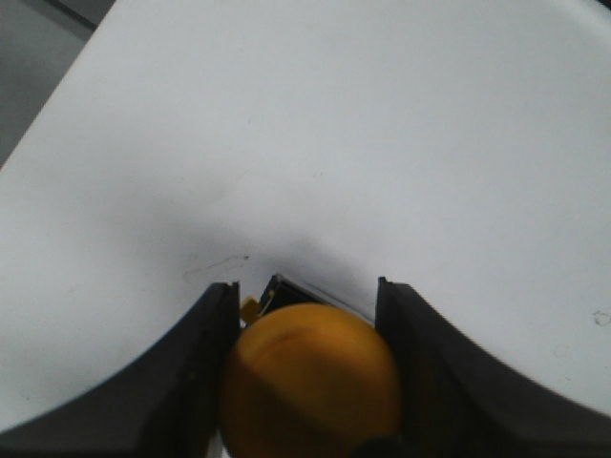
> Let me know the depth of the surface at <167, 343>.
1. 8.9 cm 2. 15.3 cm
1
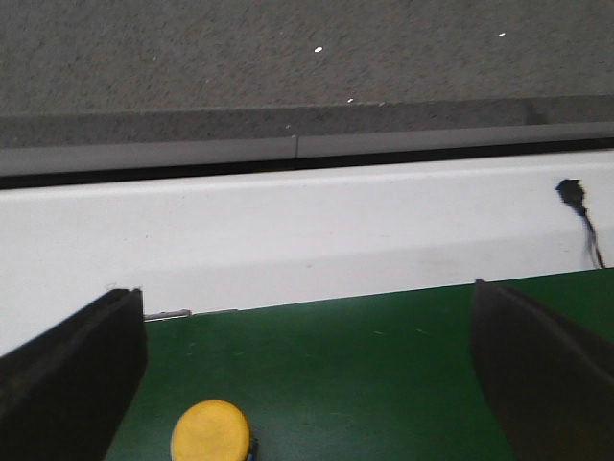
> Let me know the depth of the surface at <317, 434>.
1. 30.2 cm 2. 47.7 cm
1
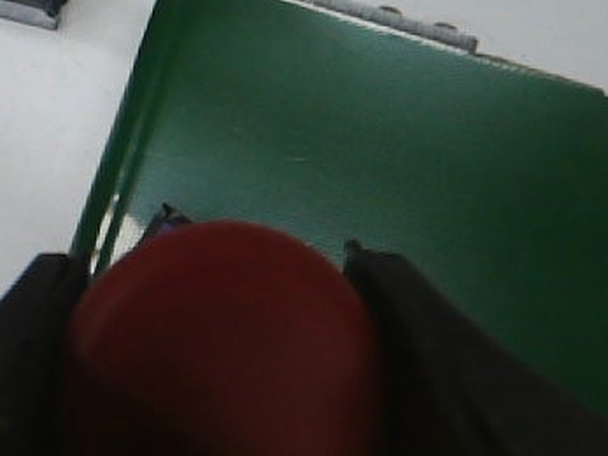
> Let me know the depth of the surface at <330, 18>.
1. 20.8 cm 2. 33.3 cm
1
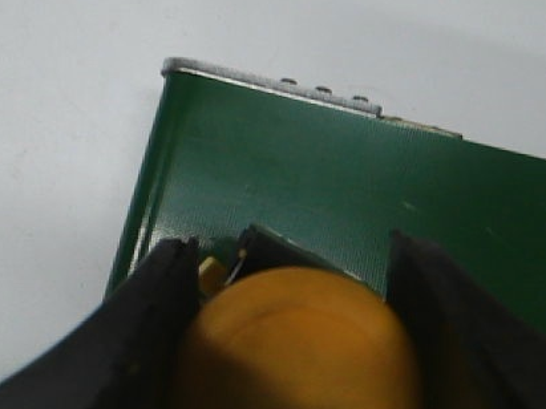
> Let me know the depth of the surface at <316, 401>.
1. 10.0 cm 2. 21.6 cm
1
